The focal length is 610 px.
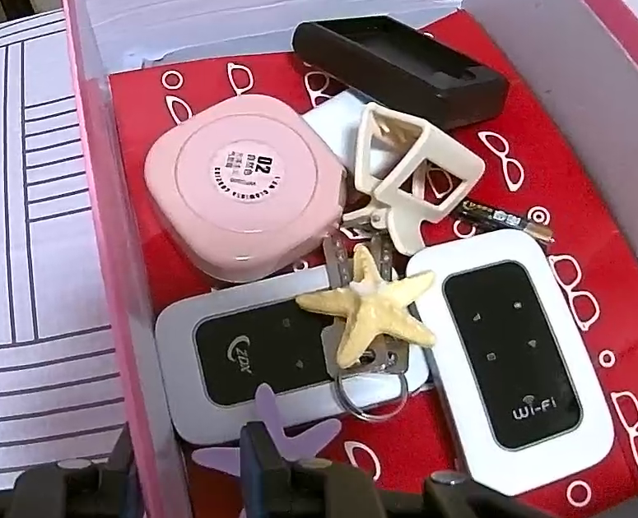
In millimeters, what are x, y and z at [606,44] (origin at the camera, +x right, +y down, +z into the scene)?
(123, -88, 226)

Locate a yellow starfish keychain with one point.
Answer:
[366, 313]

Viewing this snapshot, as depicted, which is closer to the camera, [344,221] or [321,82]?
[344,221]

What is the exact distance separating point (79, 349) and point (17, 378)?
0.029 m

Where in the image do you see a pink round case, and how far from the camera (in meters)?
(239,190), 0.240 meters

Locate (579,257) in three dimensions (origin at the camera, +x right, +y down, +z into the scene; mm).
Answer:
(111, -2, 245)

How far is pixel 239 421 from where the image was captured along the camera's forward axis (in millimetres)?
210

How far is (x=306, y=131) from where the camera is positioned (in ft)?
0.841

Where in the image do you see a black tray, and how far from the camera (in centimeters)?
(399, 71), 25.1 centimeters

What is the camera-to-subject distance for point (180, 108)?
27.7cm

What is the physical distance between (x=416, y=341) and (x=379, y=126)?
0.281 ft

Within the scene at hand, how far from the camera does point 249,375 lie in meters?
0.219

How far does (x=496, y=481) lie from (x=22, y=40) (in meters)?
0.341

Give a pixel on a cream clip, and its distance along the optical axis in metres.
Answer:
(412,173), 0.239 metres

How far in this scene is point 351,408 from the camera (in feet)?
0.679

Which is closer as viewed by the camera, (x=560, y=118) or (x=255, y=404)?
(x=255, y=404)

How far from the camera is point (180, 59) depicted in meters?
0.295

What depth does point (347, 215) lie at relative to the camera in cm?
25.0

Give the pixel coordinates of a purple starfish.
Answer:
(271, 414)

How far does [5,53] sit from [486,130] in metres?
0.274

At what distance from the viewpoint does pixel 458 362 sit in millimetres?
215

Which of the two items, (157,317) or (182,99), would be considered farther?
(182,99)

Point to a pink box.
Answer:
(103, 247)
